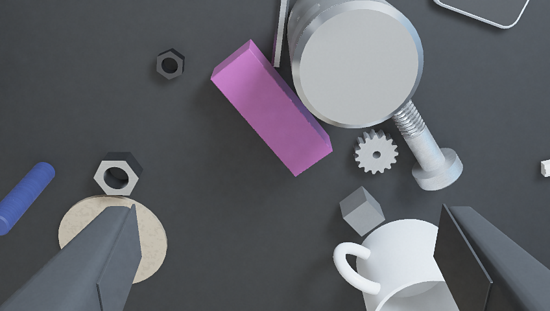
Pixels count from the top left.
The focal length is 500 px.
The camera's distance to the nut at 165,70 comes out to 15 inches.
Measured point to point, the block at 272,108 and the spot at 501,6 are 7 inches apart.
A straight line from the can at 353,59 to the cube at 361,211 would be 7 inches long.
